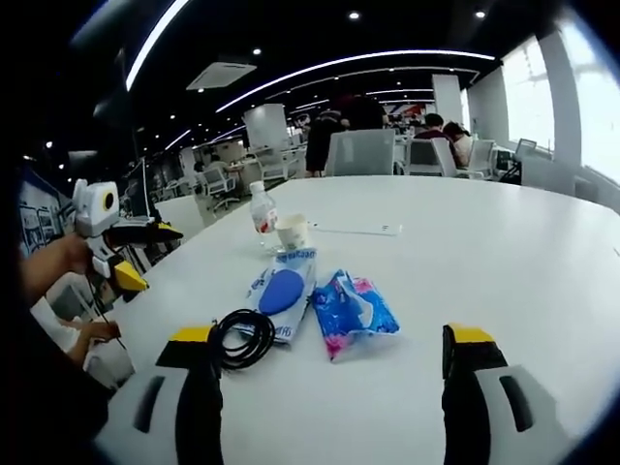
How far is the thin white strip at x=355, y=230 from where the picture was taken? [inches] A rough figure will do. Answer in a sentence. In camera coordinates, the thin white strip at x=355, y=230 has a depth of 21 inches.
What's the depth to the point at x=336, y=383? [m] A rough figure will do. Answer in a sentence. The camera sees the point at x=336, y=383 at a depth of 0.21 metres.
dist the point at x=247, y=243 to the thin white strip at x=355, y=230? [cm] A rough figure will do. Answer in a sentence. Between the point at x=247, y=243 and the thin white strip at x=355, y=230, the distance is 31 centimetres.
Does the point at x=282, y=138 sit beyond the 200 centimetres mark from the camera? Yes
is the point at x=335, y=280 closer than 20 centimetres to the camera No
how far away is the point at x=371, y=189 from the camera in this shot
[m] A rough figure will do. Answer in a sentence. The point at x=371, y=189 sits 0.83 metres from the camera.
